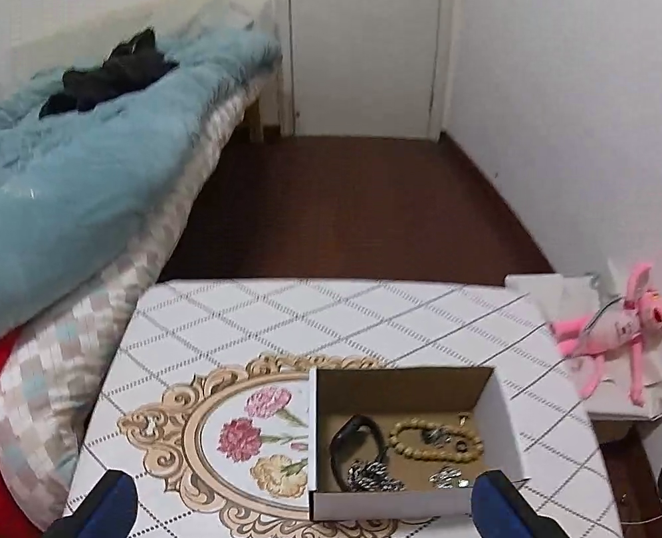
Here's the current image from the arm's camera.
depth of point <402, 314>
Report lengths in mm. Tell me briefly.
The estimated depth of point <402, 314> from the camera is 506 mm.
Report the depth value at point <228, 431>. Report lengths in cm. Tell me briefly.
Point <228, 431> lies at roughly 36.5 cm from the camera.
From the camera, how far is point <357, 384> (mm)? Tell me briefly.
Measured from the camera, point <357, 384> is 359 mm away.
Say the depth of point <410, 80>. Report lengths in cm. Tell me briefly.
Point <410, 80> has a depth from the camera of 210.7 cm.
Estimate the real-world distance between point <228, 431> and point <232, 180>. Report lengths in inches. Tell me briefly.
From point <228, 431> to point <232, 180> it is 62.7 in.
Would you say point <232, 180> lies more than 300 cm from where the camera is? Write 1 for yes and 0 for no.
0
